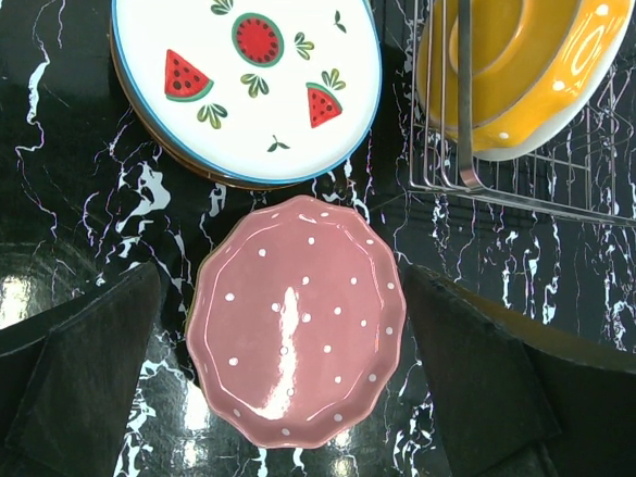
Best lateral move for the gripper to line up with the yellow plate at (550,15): right.
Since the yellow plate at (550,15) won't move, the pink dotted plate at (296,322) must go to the right in the image to meet it.
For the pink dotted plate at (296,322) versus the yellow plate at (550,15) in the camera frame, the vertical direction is down.
